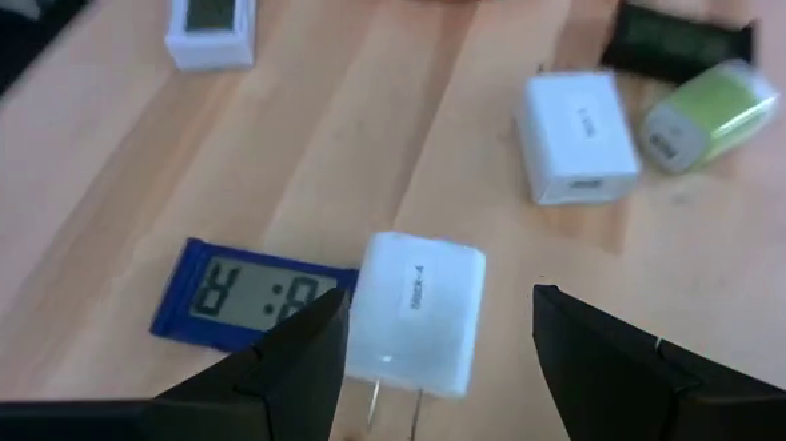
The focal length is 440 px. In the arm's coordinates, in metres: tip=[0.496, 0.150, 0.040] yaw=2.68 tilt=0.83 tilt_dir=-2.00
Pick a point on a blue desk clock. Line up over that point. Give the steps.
Blue desk clock: at (246, 300)
Going straight down, the gripper lands at: (448, 331)
Offset right in the image: about -0.067 m
Offset up in the image: about 0.014 m
Image right, in the arm's axes = (cos(yaw), sin(yaw)) = (cos(2.68), sin(2.68)) = (-0.895, 0.445)
Image up, in the arm's axes = (-sin(yaw), cos(yaw)) = (-0.445, -0.895)
Move = offset right * image right + offset up * image up = -0.067 * (-0.895, 0.445) + 0.014 * (-0.445, -0.895) = (0.054, -0.042) m
New position = tip + move = (0.496, 0.150) + (0.054, -0.042) = (0.550, 0.108) m
Length of the move = sqrt(0.054^2 + (-0.042)^2) = 0.068 m
Lined up before the move (within 0.02 m)? 0.068 >= 0.02, so no
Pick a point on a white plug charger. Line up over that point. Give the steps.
White plug charger: at (419, 324)
Going straight down, the gripper lands at: (448, 331)
Offset right in the image: about -0.008 m
Offset up in the image: about 0.002 m
Image right, in the arm's axes = (cos(yaw), sin(yaw)) = (cos(2.68), sin(2.68)) = (-0.895, 0.445)
Image up, in the arm's axes = (-sin(yaw), cos(yaw)) = (-0.445, -0.895)
Move = offset right * image right + offset up * image up = -0.008 * (-0.895, 0.445) + 0.002 * (-0.445, -0.895) = (0.006, -0.005) m
New position = tip + move = (0.496, 0.150) + (0.006, -0.005) = (0.502, 0.145) m
Length of the move = sqrt(0.006^2 + (-0.005)^2) = 0.008 m
Lined up before the move (within 0.02 m)? 0.008 < 0.02, so yes
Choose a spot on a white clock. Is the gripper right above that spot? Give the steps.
White clock: at (211, 32)
Going straight down, the gripper lands at: (448, 331)
Offset right in the image: about -0.101 m
Offset up in the image: about 0.138 m
Image right, in the arm's axes = (cos(yaw), sin(yaw)) = (cos(2.68), sin(2.68)) = (-0.895, 0.445)
Image up, in the arm's axes = (-sin(yaw), cos(yaw)) = (-0.445, -0.895)
Move = offset right * image right + offset up * image up = -0.101 * (-0.895, 0.445) + 0.138 * (-0.445, -0.895) = (0.029, -0.168) m
New position = tip + move = (0.496, 0.150) + (0.029, -0.168) = (0.525, -0.018) m
Length of the move = sqrt(0.029^2 + (-0.168)^2) = 0.170 m
Lined up (within 0.02 m)? 0.170 >= 0.02, so no
